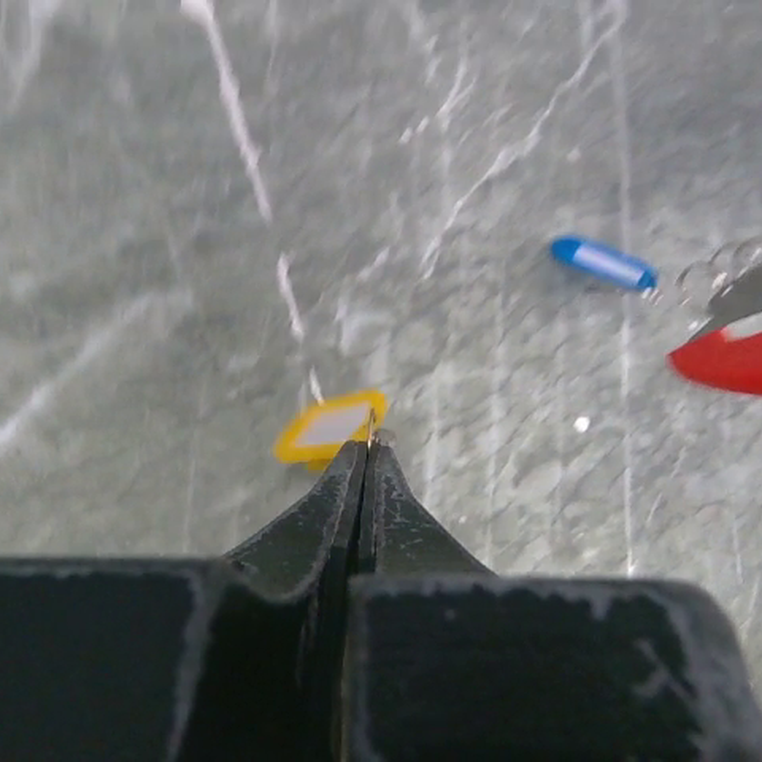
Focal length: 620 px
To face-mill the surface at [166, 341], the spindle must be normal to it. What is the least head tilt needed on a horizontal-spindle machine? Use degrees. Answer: 90
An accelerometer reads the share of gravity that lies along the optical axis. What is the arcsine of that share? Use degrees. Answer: 63
